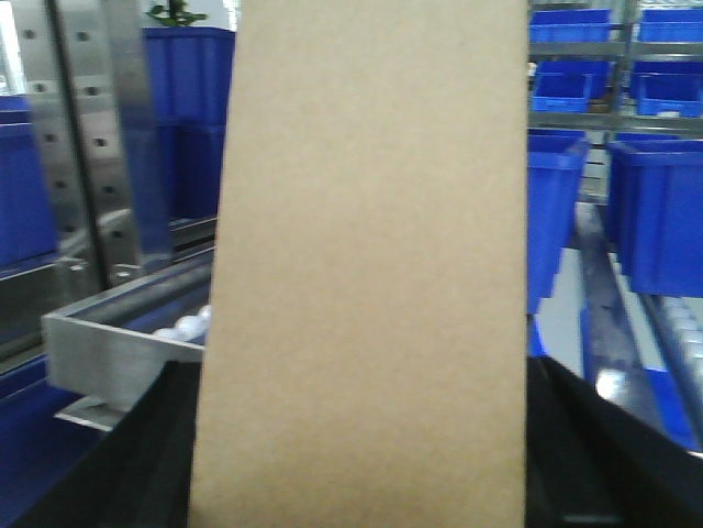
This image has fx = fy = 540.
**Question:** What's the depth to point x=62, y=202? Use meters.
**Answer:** around 0.583 m

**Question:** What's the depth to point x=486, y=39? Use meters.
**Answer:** around 0.088 m

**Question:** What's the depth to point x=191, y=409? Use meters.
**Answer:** around 0.093 m

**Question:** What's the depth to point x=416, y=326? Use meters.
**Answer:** around 0.085 m

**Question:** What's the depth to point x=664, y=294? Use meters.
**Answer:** around 0.645 m

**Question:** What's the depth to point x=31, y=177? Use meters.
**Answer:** around 0.677 m

